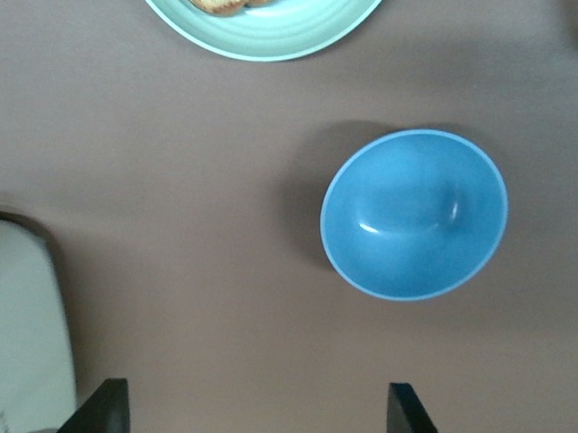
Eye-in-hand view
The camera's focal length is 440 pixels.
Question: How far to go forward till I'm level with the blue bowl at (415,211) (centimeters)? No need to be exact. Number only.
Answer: 21

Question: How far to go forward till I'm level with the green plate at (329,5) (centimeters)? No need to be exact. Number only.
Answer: 16

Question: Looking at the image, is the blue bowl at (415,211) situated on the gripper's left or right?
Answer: right

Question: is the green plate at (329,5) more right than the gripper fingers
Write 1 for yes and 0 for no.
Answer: 1

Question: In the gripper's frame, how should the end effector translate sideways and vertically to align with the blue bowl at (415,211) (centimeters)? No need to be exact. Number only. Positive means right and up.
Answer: [12, 7]

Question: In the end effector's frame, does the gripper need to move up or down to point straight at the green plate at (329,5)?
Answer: up

